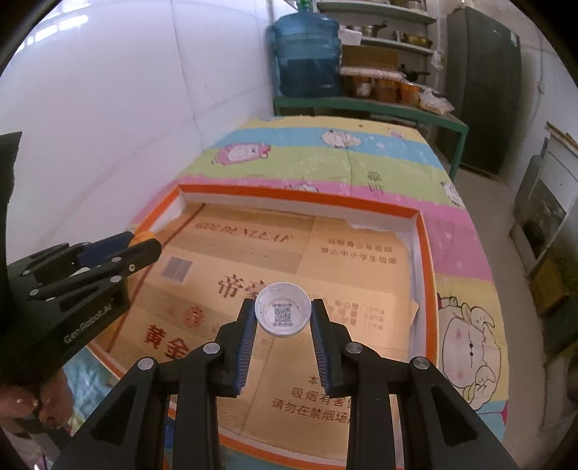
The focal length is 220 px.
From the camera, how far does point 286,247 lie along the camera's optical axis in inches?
8.49

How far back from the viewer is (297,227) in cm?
23.4

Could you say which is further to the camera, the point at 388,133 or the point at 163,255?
the point at 388,133

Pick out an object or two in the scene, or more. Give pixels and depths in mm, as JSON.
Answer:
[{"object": "white bottle cap", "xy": [283, 313], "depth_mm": 114}]

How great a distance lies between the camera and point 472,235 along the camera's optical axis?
0.211m

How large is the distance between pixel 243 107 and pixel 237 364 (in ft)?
2.255

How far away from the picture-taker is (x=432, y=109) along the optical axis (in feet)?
1.983

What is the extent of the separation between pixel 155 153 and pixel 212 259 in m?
0.264

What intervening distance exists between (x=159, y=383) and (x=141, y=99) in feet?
1.313

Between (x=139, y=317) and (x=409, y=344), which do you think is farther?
(x=139, y=317)

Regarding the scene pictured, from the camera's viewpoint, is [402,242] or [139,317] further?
[402,242]

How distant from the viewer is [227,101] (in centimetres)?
48.7

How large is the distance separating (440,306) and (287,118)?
1.930ft

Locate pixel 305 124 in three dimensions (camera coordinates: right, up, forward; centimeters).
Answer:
(5.1, 30.9, 49.9)

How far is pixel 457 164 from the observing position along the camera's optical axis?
27.16 inches

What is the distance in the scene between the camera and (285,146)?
39.7 centimetres

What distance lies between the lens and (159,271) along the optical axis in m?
0.202

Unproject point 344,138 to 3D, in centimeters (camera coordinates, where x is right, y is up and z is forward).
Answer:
(12.3, 22.8, 41.6)
